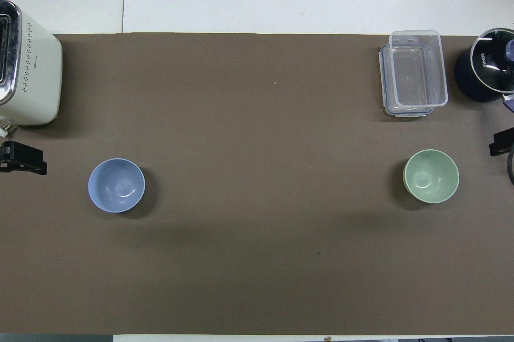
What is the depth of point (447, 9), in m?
0.913
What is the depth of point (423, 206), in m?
0.845
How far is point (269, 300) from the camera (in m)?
0.819
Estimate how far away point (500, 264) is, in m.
0.830
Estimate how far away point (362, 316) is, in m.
0.815
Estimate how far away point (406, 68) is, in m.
0.887
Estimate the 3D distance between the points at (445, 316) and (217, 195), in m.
0.649
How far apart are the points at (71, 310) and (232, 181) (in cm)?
51.4
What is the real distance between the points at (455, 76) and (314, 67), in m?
0.378
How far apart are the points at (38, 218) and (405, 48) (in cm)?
107.4
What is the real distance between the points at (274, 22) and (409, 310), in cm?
83.9
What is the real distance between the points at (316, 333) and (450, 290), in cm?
35.5
